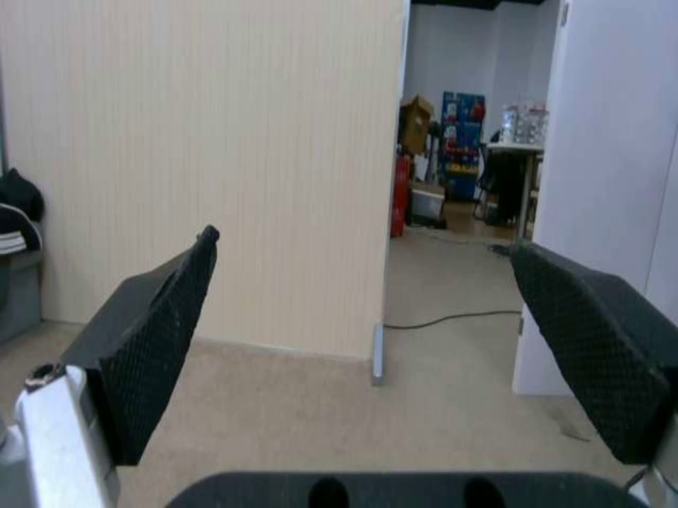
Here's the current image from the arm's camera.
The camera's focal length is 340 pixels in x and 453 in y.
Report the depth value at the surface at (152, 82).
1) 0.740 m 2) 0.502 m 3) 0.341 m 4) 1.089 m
4
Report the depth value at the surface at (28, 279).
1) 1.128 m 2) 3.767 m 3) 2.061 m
1
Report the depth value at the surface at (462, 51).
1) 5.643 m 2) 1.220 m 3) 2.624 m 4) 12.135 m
1
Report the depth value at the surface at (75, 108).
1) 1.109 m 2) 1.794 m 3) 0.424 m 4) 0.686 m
1
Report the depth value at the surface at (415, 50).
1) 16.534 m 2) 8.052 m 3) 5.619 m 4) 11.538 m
3
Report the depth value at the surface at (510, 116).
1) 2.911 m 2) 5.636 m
1
